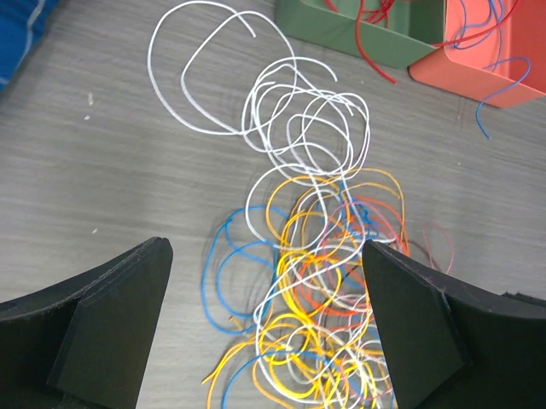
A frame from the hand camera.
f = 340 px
the orange bin at (x=454, y=70) L/R of the gripper: right
the green tray at (x=397, y=46) from gripper fingertips: 32.4 centimeters
forward distance from the gripper tips along the gripper's axis to the orange bin at (x=454, y=70): 29.0 centimeters
end effector to the blue plaid cloth at (x=23, y=17) axial: 19.1 centimeters
lateral gap from the gripper to the blue plaid cloth at (x=23, y=17): 18.4 centimeters left
